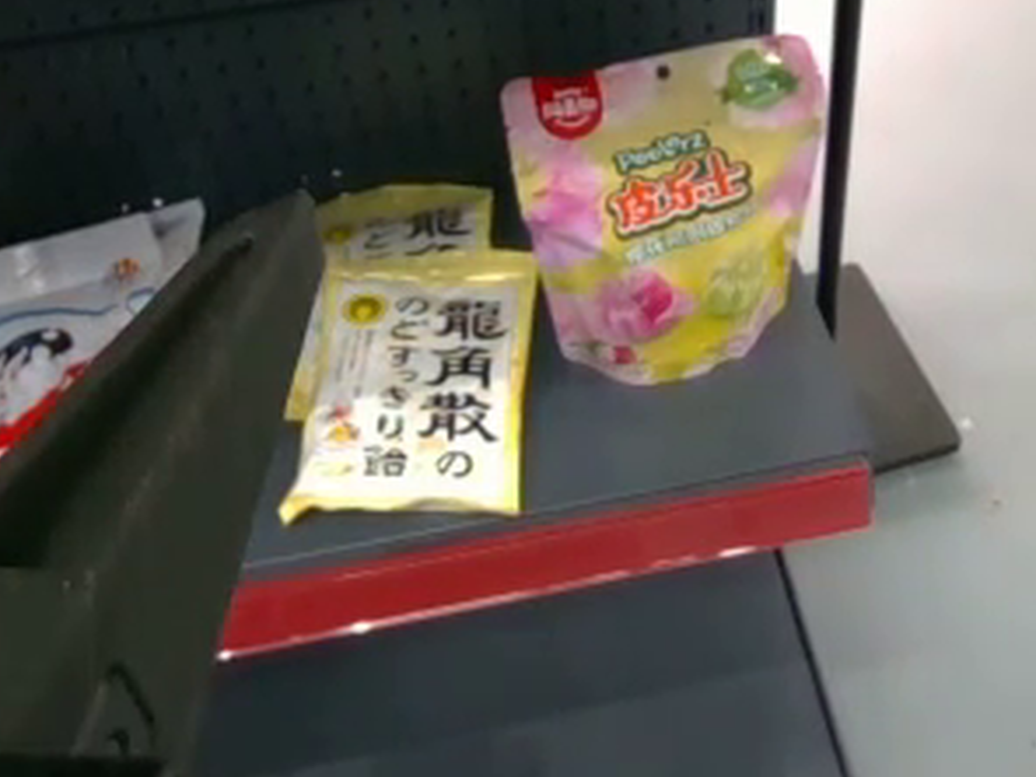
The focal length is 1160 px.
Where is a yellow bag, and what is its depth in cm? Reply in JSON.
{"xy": [428, 341], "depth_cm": 70.1}
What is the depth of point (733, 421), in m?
0.683
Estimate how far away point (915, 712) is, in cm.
108.4
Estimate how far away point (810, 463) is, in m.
0.660
